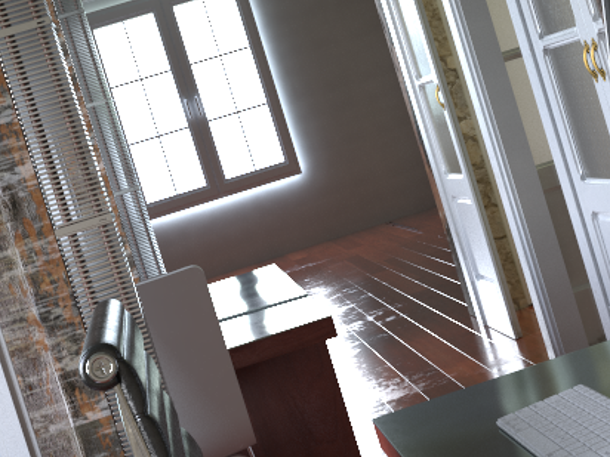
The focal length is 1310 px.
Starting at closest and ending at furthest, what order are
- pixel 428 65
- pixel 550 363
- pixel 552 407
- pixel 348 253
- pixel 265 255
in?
pixel 552 407
pixel 550 363
pixel 428 65
pixel 348 253
pixel 265 255

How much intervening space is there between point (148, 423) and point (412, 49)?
4847mm

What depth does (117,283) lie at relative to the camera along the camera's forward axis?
100 inches

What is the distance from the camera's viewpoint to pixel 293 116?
1231 cm

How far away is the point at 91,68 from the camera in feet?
18.5

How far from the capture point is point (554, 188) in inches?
197

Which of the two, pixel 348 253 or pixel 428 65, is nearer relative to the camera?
pixel 428 65

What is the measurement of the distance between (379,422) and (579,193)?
2.42 metres

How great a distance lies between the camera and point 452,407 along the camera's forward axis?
5.75 feet

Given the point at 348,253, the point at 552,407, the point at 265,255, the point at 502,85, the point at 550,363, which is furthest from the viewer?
the point at 265,255

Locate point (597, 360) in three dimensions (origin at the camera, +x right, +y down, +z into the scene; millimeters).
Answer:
(393, 177, 1767)

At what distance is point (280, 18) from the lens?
1225 cm

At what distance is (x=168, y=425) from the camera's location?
53.5 inches

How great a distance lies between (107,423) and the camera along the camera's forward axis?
102 inches

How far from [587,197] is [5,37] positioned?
2091 mm

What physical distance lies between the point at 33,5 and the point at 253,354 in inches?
46.9

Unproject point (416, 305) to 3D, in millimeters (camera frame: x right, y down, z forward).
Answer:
(615, 422, 7228)

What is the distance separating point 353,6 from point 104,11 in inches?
91.5

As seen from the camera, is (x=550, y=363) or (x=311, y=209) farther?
(x=311, y=209)

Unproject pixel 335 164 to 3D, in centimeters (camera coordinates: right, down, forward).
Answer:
(29, -60, 1237)

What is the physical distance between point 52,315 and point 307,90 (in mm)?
9873

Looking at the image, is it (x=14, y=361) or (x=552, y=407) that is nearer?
(x=552, y=407)

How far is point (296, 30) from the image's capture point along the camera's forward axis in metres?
12.3
